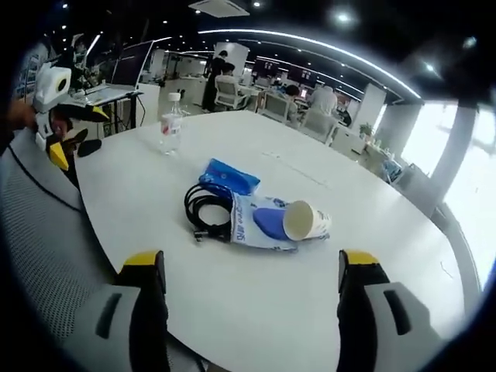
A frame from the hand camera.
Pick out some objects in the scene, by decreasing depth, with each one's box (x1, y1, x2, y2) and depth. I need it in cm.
1. black monitor: [253, 59, 279, 78]; 300.9 cm
2. white office chair: [215, 81, 247, 110]; 269.4 cm
3. green potted plant: [360, 122, 373, 140]; 268.9 cm
4. black monitor: [288, 67, 317, 88]; 257.2 cm
5. white office chair: [260, 92, 291, 125]; 234.1 cm
6. white office chair: [299, 109, 338, 146]; 212.8 cm
7. blue tissue pack: [199, 158, 260, 198]; 38.5 cm
8. clear plastic bottle: [160, 93, 183, 154]; 37.6 cm
9. black coiled cable: [184, 183, 232, 242]; 35.2 cm
10. blue white plastic packet: [231, 193, 329, 252]; 27.0 cm
11. white paper cup: [283, 201, 332, 241]; 27.0 cm

